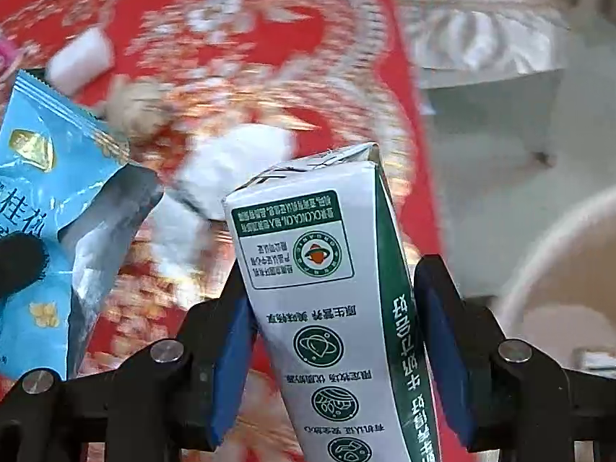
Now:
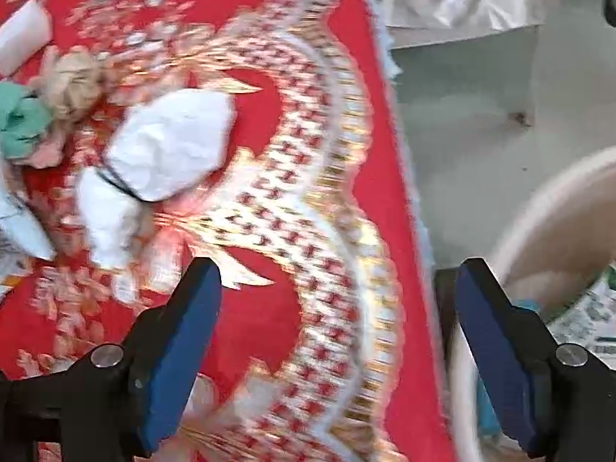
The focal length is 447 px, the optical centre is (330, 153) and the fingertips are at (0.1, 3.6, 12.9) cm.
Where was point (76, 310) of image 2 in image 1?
[139, 313]
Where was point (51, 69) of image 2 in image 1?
[120, 96]
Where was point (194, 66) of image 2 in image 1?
[255, 102]
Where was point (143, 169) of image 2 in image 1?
[211, 191]
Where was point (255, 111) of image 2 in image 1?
[311, 146]
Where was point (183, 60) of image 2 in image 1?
[245, 96]
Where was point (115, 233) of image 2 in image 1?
[180, 247]
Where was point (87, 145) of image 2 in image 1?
[153, 167]
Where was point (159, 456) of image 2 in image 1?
[219, 447]
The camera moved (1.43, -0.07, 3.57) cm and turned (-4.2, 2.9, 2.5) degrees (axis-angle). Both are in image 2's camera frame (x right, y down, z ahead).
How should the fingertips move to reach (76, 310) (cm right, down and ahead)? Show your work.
Match in image 1: (139, 313)
Lens distortion: too large to triangulate
Depth: about 20.1 cm
Right of the camera: about -13.6 cm
Down from the camera: about 8.4 cm
From the fingertips = (right, down, depth) - fingertips = (-13.6, 8.4, 20.1) - (0.1, 3.6, 12.9) = (-13.7, 4.8, 7.2) cm
Between the fingers? no
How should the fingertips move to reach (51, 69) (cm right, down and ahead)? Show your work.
Match in image 1: (120, 96)
Lens distortion: too large to triangulate
Depth: about 23.9 cm
Right of the camera: about -17.6 cm
Down from the camera: about -5.3 cm
From the fingertips = (right, down, depth) - fingertips = (-17.6, -5.3, 23.9) - (0.1, 3.6, 12.9) = (-17.7, -8.9, 11.0) cm
Between the fingers? no
